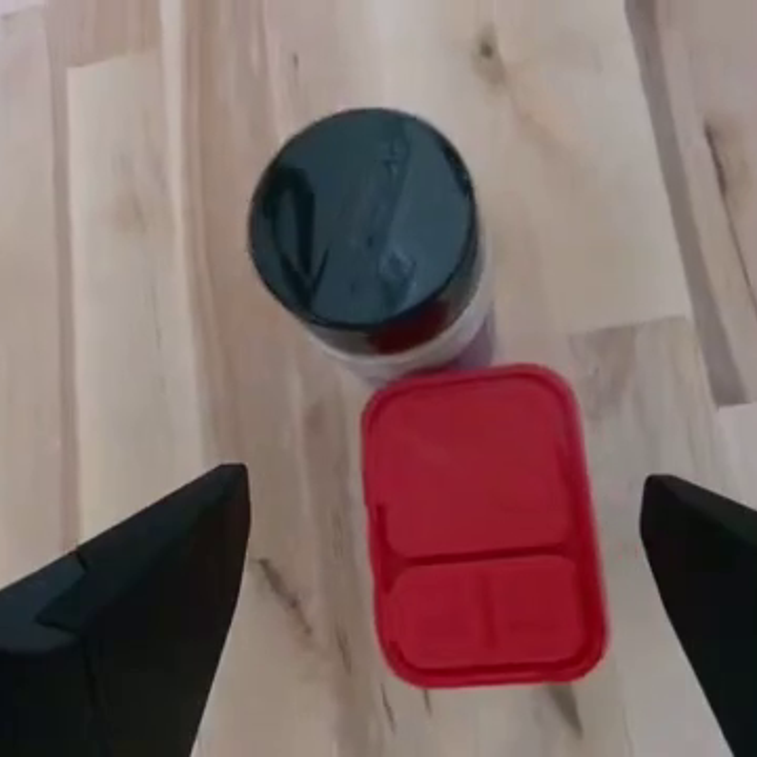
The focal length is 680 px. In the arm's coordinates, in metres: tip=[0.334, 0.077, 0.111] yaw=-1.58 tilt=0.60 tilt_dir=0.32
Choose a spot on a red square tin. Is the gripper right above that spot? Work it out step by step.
Red square tin: pixel (478, 551)
Where the gripper would land: (471, 508)
Offset right in the picture ≈ 0.001 m
Offset up in the picture ≈ -0.009 m
Picture right, in the arm's axes = (cos(yaw), sin(yaw)) = (cos(-1.58), sin(-1.58)) = (-0.009, -1.000)
Picture up, in the arm's axes = (-sin(yaw), cos(yaw)) = (1.000, -0.009)
Move = offset right * picture right + offset up * picture up = 0.001 * (-0.009, -1.000) + (-0.009) * (1.000, -0.009) = (-0.009, -0.001) m
New position = tip + move = (0.334, 0.077) + (-0.009, -0.001) = (0.325, 0.076) m
Length of the move = sqrt((-0.009)^2 + (-0.001)^2) = 0.009 m
Lined up (within 0.02 m)? 0.009 < 0.02, so yes
